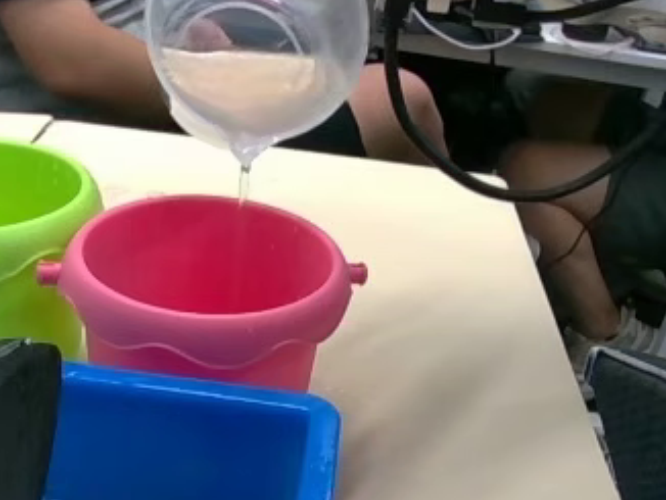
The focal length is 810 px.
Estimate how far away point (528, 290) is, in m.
0.516
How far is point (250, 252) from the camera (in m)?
0.367
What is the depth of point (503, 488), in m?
0.358
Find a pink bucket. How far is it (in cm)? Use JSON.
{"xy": [191, 284], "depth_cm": 37.6}
